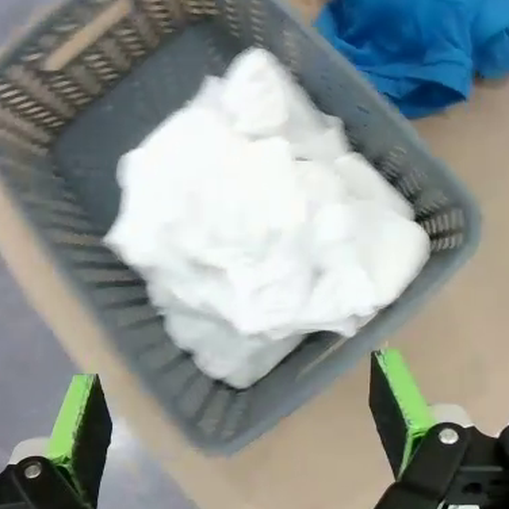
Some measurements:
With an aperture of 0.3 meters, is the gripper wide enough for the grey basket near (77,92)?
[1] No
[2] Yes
2
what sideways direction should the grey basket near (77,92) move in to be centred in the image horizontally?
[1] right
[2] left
1
